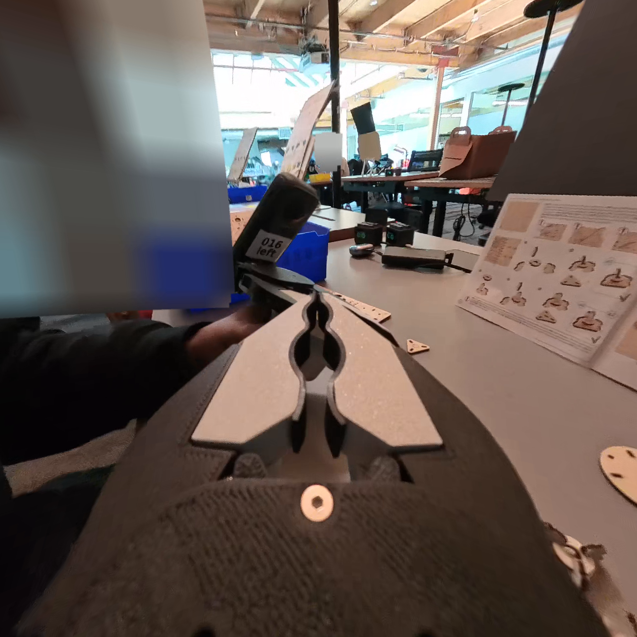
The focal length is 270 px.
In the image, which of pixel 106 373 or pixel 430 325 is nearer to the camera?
pixel 106 373

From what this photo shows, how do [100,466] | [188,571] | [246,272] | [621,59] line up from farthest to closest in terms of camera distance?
[100,466] → [621,59] → [246,272] → [188,571]

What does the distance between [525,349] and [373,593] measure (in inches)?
14.50

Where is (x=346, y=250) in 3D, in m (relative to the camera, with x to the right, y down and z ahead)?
(0.078, -0.186, 0.733)

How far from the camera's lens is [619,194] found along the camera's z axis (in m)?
0.285

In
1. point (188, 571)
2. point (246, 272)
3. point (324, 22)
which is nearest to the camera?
point (188, 571)

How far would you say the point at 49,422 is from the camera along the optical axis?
0.894ft

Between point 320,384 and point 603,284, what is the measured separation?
0.316 m

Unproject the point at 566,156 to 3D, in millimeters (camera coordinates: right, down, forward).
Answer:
(307, -201, 331)

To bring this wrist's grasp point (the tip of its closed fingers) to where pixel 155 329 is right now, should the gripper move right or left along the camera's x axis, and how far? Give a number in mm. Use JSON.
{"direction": "left", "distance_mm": 169}

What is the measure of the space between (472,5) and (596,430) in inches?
287.28

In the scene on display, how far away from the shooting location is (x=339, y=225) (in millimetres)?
918

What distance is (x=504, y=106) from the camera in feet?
15.934

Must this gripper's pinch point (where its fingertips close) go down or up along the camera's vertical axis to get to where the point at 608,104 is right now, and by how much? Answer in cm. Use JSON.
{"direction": "up", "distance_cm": 23.0}

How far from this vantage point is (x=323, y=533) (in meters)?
0.046

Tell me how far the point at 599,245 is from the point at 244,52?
22.353 feet

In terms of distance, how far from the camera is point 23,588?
0.197 metres

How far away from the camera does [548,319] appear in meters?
0.321

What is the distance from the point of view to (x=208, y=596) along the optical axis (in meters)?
0.040

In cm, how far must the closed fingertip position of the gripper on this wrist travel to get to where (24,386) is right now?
32.3

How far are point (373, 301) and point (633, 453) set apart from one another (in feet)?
1.050

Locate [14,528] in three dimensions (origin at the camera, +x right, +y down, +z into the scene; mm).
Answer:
(-248, 171, 218)

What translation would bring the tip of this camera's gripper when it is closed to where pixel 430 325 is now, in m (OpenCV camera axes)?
(0.158, 0.025, 0.227)

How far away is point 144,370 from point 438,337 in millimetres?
342

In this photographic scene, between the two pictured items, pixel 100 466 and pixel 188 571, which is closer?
pixel 188 571

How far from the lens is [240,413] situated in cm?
7.1

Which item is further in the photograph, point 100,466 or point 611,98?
point 100,466
